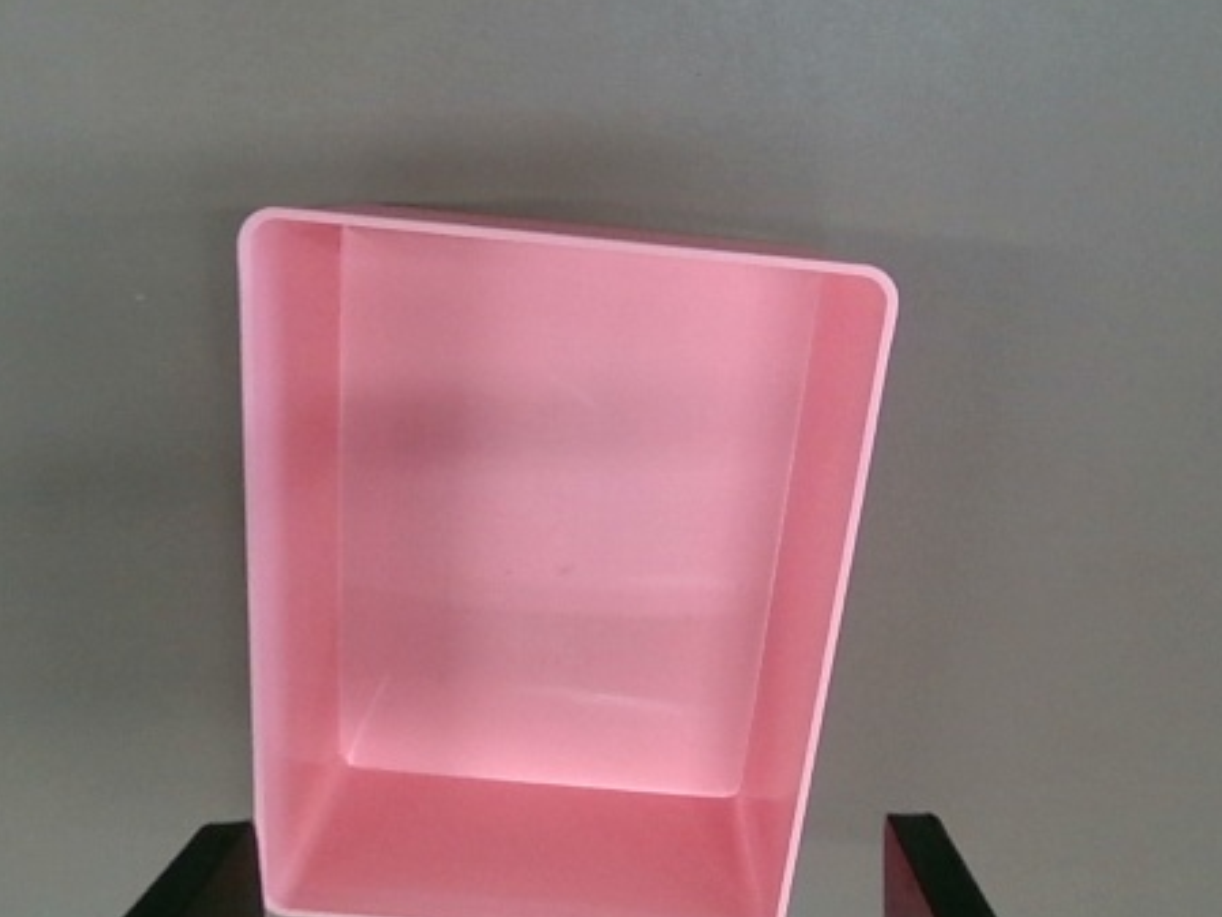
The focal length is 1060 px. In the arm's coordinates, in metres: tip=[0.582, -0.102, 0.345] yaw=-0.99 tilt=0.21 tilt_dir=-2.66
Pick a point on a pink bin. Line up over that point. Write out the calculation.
Pink bin: at (556, 466)
Spot straight below the gripper: (628, 341)
Gap right in the picture ≈ -0.035 m
Gap up in the picture ≈ -0.063 m
Picture right, in the arm's axes = (cos(yaw), sin(yaw)) = (cos(-0.99), sin(-0.99)) = (0.549, -0.836)
Picture up, in the arm's axes = (-sin(yaw), cos(yaw)) = (0.836, 0.549)
Move = gap right × picture right + gap up × picture up = -0.035 × (0.549, -0.836) + (-0.063) × (0.836, 0.549) = (-0.072, -0.005) m
Goal = tip + move = (0.582, -0.102) + (-0.072, -0.005) = (0.510, -0.107) m
Distance to move = √((-0.072)² + (-0.005)²) = 0.072 m
Lined up before moving (within 0.02 m)? 0.072 ≥ 0.02, so no
